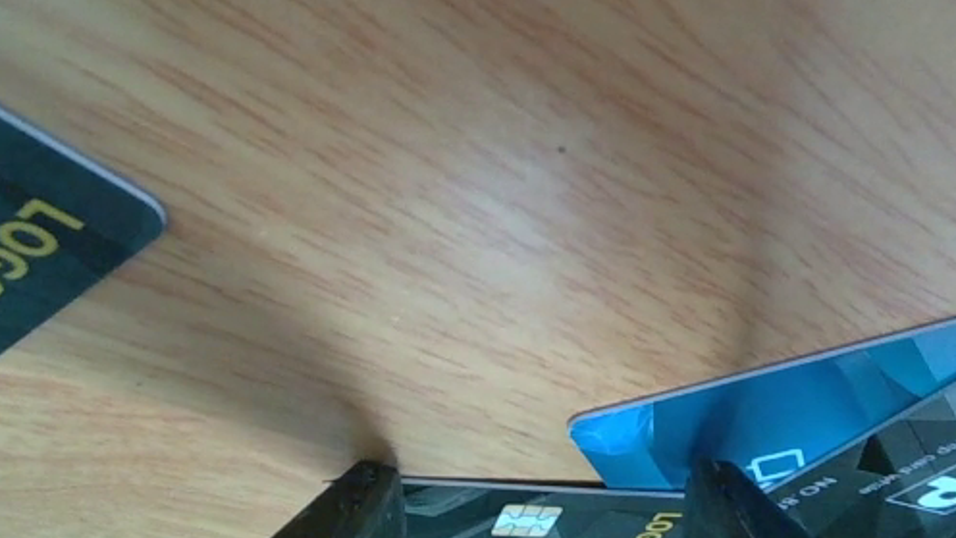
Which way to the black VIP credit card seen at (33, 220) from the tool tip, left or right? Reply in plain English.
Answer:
Left for the black VIP credit card seen at (33, 220).
